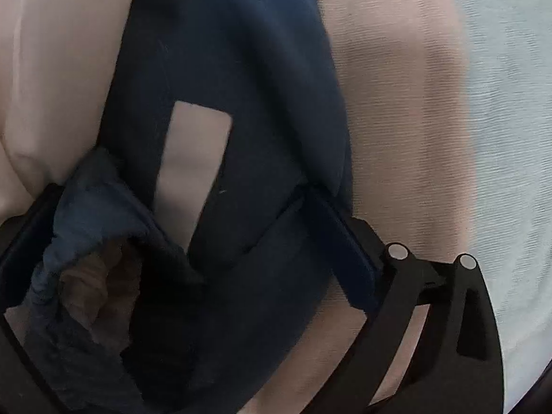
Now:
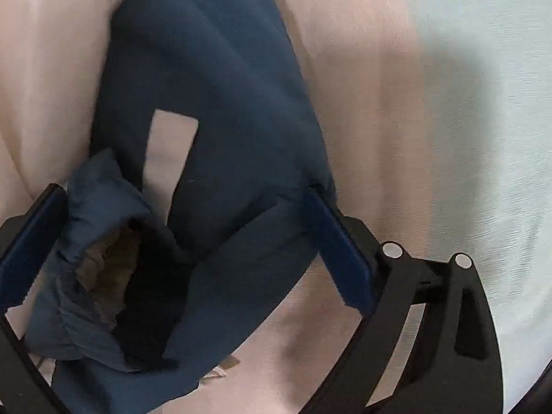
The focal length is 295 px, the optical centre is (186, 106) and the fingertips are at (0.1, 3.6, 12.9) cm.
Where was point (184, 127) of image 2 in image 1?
[212, 123]
